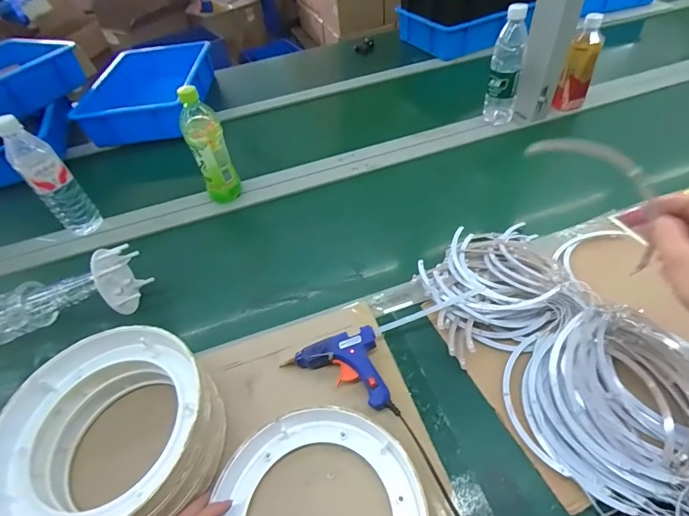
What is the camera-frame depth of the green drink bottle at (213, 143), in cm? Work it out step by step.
Opposite edges: (182, 85), (232, 200)
Real size across the line of sight ≈ 22.9 cm
Size in the image = √((232 - 182)² + (200 - 85)²) = 125 px
Focal length ≈ 380 px
Depth = focal length · real size / size in the image = 380 · 22.9 / 125 = 69.6 cm
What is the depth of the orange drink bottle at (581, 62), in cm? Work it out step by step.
Opposite edges: (597, 12), (564, 111)
Real size across the line of sight ≈ 22.3 cm
Size in the image = √((597 - 564)² + (111 - 12)²) = 104 px
Depth = focal length · real size / size in the image = 380 · 22.3 / 104 = 81.5 cm
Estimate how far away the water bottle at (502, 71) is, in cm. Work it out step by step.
Opposite edges: (518, 3), (494, 124)
Real size across the line of sight ≈ 26.1 cm
Size in the image = √((518 - 494)² + (124 - 3)²) = 123 px
Depth = focal length · real size / size in the image = 380 · 26.1 / 123 = 80.6 cm
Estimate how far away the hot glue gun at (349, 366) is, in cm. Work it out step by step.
Opposite edges: (281, 366), (375, 338)
Real size across the line of sight ≈ 12.7 cm
Size in the image = √((375 - 281)² + (366 - 338)²) = 98 px
Depth = focal length · real size / size in the image = 380 · 12.7 / 98 = 49.2 cm
